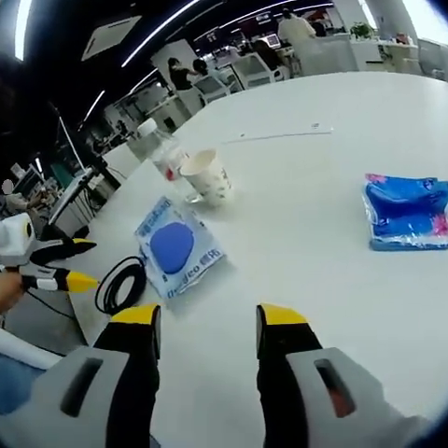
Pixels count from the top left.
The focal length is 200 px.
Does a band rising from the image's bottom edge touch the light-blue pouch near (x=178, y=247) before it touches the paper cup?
yes

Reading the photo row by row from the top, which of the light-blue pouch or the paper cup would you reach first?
the paper cup

